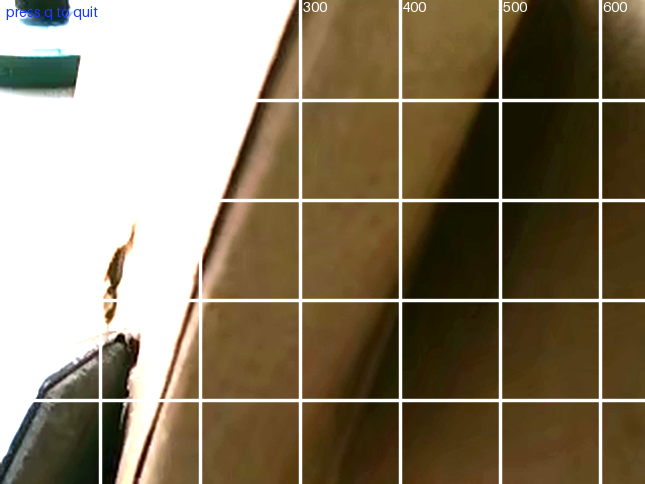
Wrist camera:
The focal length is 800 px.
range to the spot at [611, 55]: 6.0 cm.
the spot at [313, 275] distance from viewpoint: 6.1 cm.
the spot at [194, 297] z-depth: 6.0 cm.
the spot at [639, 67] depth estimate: 5.9 cm.
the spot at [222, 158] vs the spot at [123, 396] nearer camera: The spot at [222, 158].
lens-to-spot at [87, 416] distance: 7.7 cm.
